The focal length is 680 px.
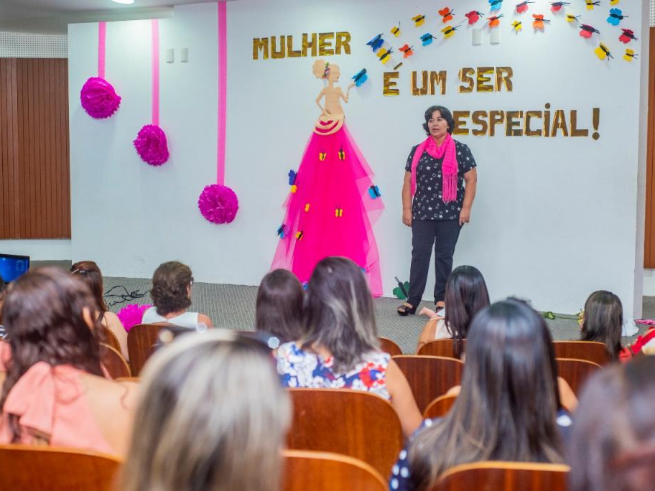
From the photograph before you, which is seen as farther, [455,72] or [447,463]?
[455,72]

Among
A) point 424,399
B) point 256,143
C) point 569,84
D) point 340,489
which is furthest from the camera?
point 256,143

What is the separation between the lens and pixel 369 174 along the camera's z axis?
629cm

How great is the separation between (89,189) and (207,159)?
4.99ft

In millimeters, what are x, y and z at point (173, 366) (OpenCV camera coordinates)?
(-204, 161, 910)

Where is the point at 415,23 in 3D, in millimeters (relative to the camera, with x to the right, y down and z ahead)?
(769, -1943, 5981)

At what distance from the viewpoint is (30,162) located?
8758 mm

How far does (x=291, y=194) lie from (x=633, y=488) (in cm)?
592

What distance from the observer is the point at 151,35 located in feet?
23.5

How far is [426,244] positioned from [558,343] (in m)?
2.93

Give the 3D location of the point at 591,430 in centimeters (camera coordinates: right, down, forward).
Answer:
(33, 23, 85)

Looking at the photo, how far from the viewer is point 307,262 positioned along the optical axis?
6.56 metres

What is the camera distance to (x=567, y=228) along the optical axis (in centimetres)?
560

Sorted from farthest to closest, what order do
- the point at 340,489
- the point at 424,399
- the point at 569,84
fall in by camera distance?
the point at 569,84 → the point at 424,399 → the point at 340,489

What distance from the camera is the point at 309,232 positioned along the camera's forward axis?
6.54 m

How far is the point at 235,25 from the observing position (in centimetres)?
679

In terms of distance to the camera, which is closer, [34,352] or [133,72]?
[34,352]

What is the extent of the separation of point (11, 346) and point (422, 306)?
456 centimetres

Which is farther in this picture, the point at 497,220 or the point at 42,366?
the point at 497,220

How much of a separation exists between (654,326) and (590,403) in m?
4.88

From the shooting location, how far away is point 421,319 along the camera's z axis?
5384 mm

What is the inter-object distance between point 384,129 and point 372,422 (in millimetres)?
4738

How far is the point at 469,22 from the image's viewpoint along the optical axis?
19.0 ft
